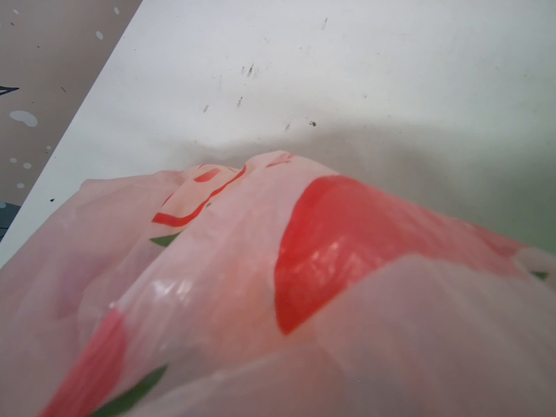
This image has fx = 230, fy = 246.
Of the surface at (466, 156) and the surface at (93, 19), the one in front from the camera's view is the surface at (466, 156).
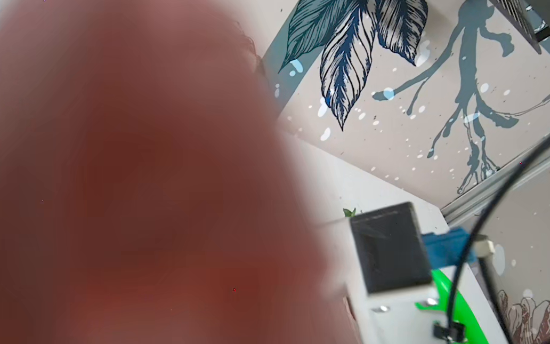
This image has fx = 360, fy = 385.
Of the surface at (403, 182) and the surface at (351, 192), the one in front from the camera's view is the surface at (351, 192).
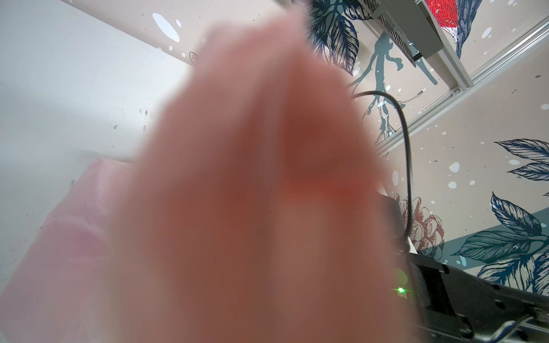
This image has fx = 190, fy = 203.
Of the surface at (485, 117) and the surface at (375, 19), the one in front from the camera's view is the surface at (375, 19).
